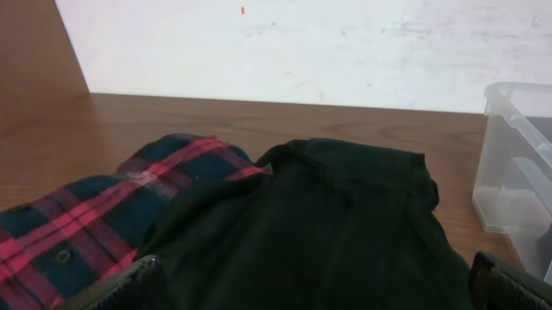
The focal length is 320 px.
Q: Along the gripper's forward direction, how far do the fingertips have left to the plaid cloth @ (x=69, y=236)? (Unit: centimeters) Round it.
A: Close to 13 cm.
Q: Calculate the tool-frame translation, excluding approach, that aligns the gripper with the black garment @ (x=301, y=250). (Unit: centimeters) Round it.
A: To center the black garment @ (x=301, y=250) on the tool axis, the gripper moves 1 cm left and 11 cm down.
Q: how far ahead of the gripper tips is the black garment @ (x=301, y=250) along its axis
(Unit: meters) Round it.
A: The black garment @ (x=301, y=250) is 0.13 m ahead.
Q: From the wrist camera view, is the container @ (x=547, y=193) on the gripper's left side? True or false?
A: False.
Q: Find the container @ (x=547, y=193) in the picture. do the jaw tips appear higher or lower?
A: The jaw tips are lower in the picture.
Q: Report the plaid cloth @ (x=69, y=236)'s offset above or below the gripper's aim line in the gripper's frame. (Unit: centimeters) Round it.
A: The up/down offset of the plaid cloth @ (x=69, y=236) from the tool axis, in the gripper's own frame, is 10 cm down.
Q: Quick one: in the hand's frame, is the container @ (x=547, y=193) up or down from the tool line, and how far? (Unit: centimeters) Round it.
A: For the arm to point straight at the container @ (x=547, y=193), its up/down shift in the end effector's frame is 5 cm down.
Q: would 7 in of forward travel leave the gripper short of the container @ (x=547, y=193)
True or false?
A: False.
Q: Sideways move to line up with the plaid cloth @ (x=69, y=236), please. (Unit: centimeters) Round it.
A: Roughly 20 cm left for the plaid cloth @ (x=69, y=236).
